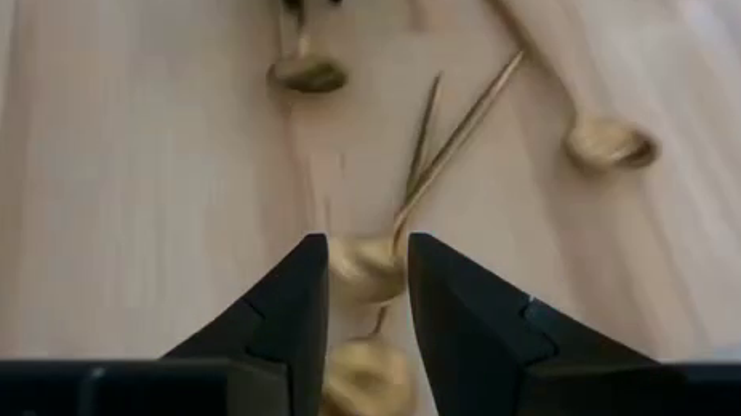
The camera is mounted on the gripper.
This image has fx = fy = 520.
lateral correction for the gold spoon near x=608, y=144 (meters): right 0.12
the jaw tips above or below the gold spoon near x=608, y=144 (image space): below
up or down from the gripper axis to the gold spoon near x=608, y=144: down
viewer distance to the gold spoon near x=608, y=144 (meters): 0.25
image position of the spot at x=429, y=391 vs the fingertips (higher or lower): lower
